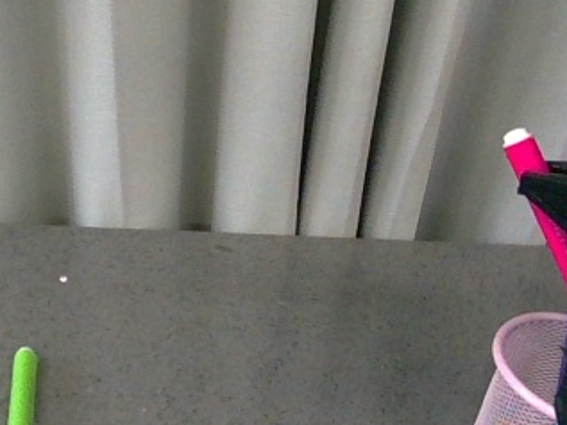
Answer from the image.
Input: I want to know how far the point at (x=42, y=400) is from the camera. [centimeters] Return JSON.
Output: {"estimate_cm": 45.3}
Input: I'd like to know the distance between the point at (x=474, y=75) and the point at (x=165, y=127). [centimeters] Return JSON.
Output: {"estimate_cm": 27.4}
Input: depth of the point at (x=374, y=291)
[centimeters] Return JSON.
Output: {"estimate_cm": 61.0}
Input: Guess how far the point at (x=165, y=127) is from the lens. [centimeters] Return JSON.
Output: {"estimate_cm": 61.8}
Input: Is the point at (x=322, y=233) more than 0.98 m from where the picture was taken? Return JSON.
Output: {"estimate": false}
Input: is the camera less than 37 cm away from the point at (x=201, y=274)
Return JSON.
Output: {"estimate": false}
